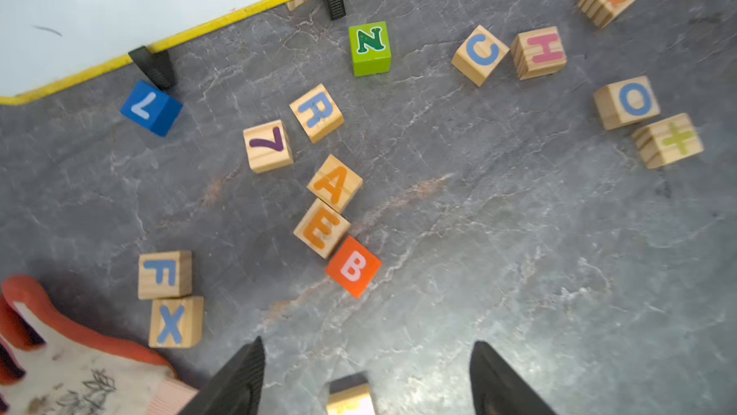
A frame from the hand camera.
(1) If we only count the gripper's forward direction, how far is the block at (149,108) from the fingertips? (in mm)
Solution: The block at (149,108) is 156 mm ahead.
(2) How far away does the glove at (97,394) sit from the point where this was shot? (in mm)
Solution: Looks like 181 mm.
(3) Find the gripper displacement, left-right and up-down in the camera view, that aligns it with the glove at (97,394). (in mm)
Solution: I'd say 170 mm left and 99 mm down.
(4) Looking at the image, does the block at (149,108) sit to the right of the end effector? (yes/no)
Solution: no
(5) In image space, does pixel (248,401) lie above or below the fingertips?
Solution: In the frame, pixel (248,401) is below the fingertips.
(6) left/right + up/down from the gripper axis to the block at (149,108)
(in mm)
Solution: Move 157 mm left and 53 mm up.
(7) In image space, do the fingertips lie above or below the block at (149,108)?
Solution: The fingertips appear below the block at (149,108) in the 2D image.
